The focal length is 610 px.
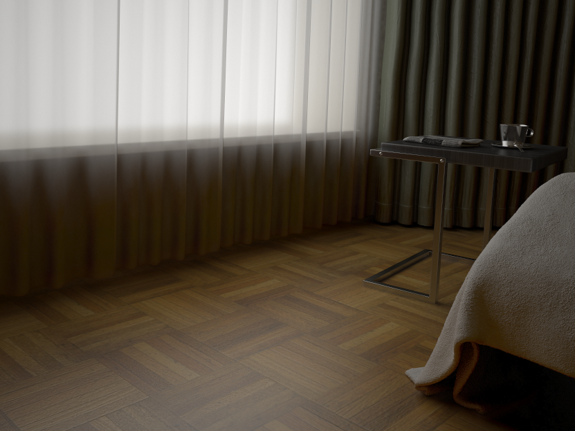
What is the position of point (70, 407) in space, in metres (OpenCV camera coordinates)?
(-0.47, 0.41, 1.39)

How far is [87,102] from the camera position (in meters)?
1.98

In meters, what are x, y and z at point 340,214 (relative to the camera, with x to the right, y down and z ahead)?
(0.26, 0.00, 3.01)

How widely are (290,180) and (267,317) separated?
89 centimetres

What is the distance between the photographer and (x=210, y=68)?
2.24 m

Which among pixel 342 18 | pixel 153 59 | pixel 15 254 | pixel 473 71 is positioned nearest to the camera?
pixel 15 254

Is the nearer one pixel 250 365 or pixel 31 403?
pixel 31 403

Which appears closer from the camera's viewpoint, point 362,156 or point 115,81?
point 115,81

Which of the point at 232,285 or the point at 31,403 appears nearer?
the point at 31,403

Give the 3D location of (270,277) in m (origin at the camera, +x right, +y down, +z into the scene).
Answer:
(-0.06, 0.23, 2.28)

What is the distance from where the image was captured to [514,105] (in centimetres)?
297

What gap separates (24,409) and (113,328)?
0.43 meters

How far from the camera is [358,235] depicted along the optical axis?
9.55 feet

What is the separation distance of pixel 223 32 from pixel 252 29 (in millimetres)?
152

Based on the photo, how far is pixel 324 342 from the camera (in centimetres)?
175

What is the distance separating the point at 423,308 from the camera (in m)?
2.02

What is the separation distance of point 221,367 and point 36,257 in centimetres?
77

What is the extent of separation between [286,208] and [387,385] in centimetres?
126

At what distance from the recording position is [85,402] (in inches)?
55.7

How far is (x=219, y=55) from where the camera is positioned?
89.7 inches

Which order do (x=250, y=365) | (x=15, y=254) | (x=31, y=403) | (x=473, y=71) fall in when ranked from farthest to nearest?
(x=473, y=71), (x=15, y=254), (x=250, y=365), (x=31, y=403)

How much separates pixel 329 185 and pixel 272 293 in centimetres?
92

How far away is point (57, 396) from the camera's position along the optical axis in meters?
1.44
